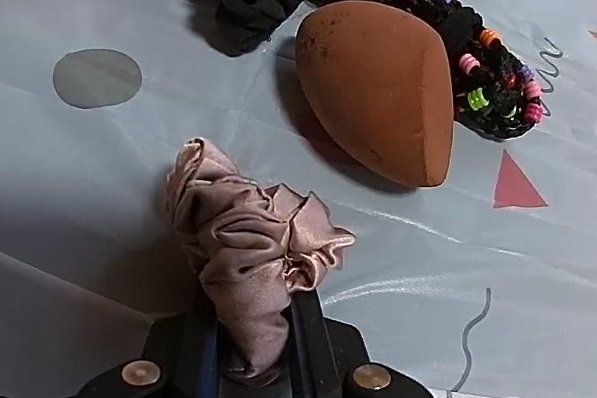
How far from the camera would you say the brown sponge seen at (374,71) is? Roughly is fine.
~129 mm.

Please work out how wide the brown sponge seen at (374,71) is. Roughly is fine.
~45 mm.

